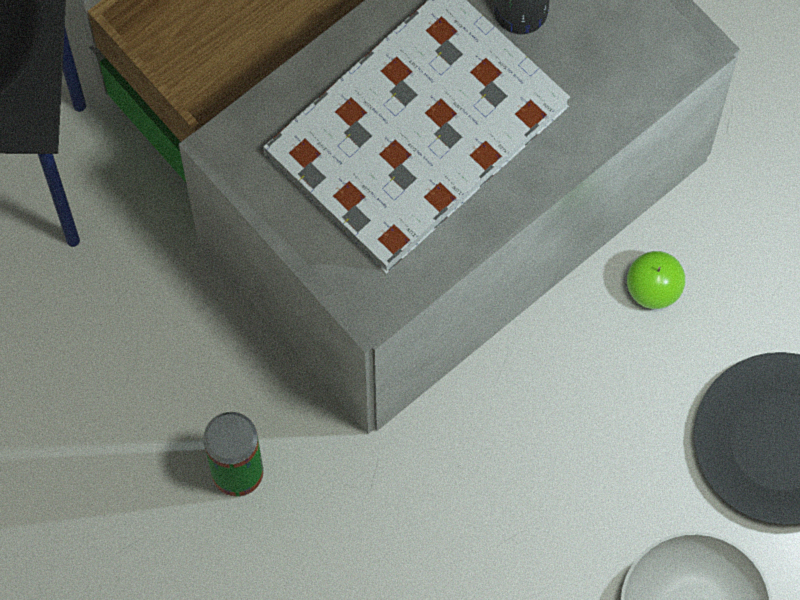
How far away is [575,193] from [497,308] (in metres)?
0.192

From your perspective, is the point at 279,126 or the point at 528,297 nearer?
the point at 279,126

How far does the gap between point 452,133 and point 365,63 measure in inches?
4.33

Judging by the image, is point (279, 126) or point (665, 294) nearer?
point (279, 126)

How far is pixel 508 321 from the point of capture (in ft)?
9.538

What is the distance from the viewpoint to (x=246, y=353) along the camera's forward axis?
290.4cm

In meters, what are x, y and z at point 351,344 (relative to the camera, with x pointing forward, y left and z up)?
(2.642, 0.046, -0.042)

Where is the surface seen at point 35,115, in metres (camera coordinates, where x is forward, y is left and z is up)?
(2.665, 0.347, 0.175)

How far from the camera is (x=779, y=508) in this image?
111.69 inches

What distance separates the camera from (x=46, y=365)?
290.0 centimetres

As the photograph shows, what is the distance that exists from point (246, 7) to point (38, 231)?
1.078ft

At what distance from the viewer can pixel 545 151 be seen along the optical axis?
2.682 meters

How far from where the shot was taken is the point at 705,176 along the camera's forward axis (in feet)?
9.736

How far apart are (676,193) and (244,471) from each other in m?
0.562

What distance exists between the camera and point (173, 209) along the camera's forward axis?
2.955 meters

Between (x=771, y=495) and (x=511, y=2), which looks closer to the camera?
(x=511, y=2)

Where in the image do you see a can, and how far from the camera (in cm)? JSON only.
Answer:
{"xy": [233, 453], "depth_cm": 273.1}

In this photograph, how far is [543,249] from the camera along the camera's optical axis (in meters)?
2.772
